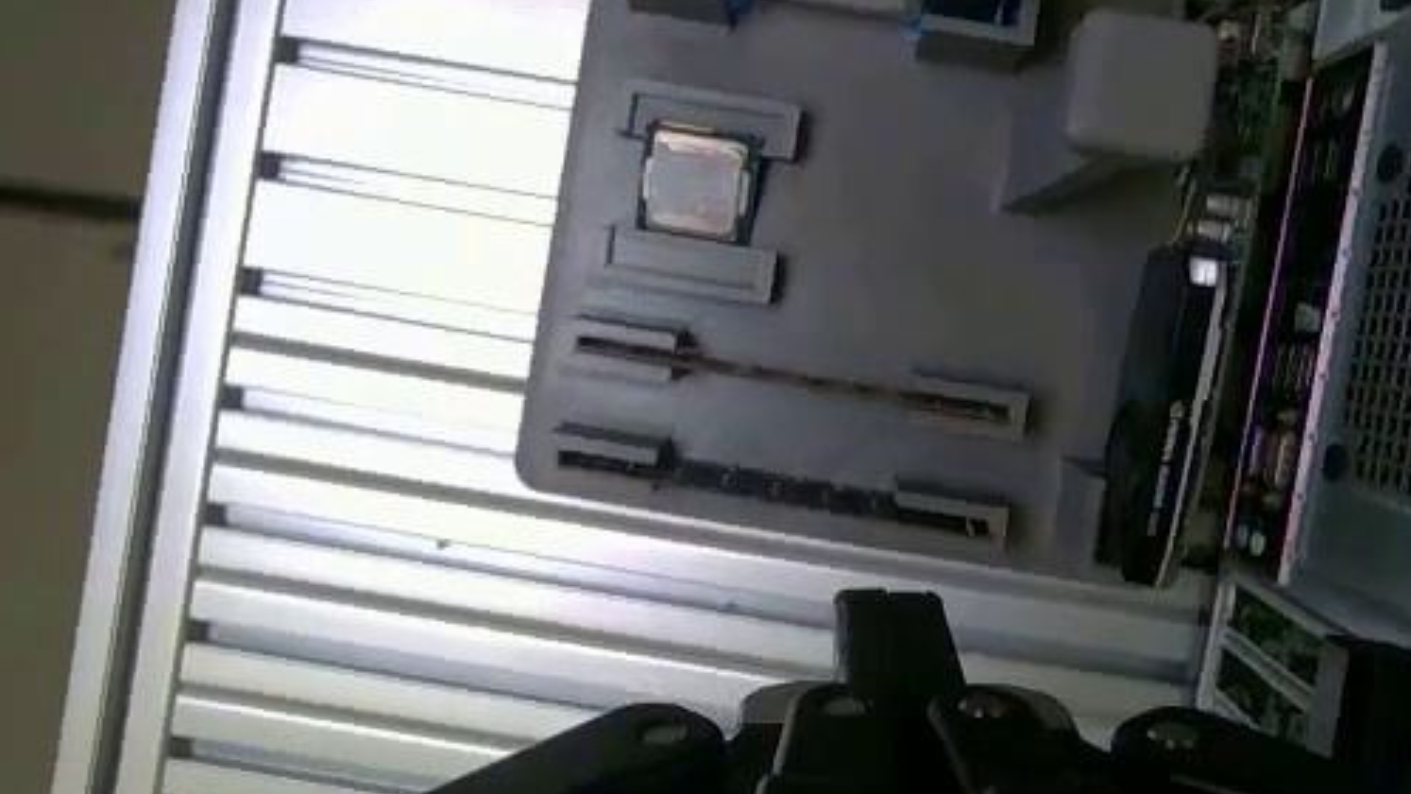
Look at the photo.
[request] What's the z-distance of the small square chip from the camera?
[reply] 14 in
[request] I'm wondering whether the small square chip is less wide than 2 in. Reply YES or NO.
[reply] YES
